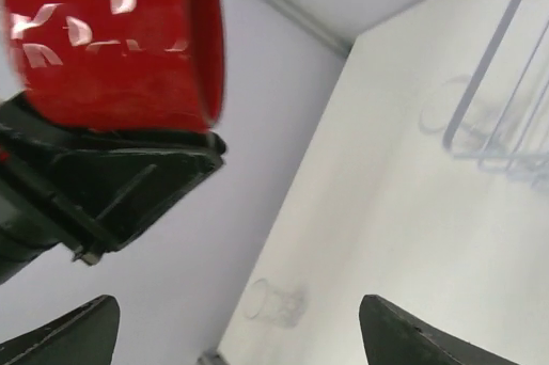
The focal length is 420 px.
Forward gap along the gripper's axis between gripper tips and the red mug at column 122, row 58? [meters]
Around 0.081 meters.
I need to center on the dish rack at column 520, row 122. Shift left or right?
Right.
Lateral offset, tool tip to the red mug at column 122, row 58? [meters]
0.046 meters left.
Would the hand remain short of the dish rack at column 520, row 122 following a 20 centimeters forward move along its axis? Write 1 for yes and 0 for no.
1
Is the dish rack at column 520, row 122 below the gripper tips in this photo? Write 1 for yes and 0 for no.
0.
